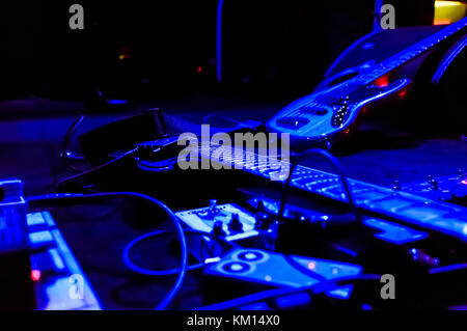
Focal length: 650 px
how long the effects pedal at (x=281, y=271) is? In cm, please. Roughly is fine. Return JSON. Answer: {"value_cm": 13}
